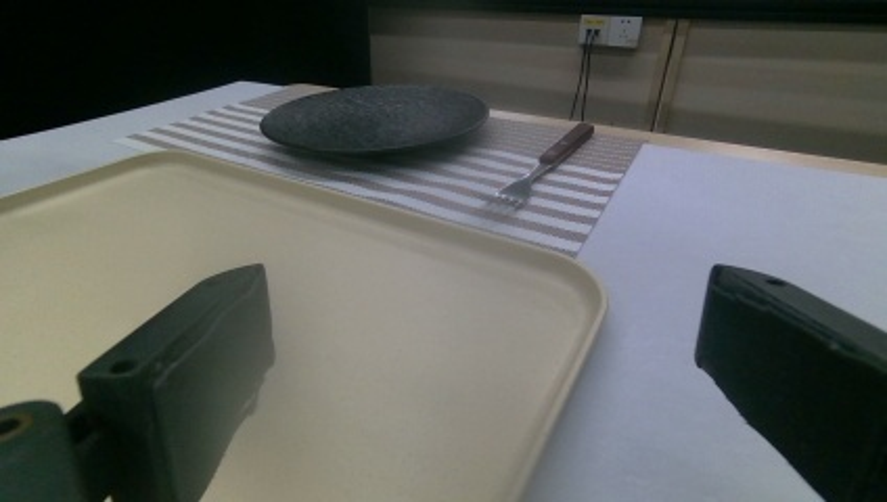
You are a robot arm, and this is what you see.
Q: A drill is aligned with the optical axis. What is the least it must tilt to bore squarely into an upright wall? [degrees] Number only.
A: 32
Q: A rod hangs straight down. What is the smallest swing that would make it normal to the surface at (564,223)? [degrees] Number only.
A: 1
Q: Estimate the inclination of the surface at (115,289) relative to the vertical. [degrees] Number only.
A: 89
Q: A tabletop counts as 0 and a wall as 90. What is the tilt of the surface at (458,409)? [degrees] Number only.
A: 0
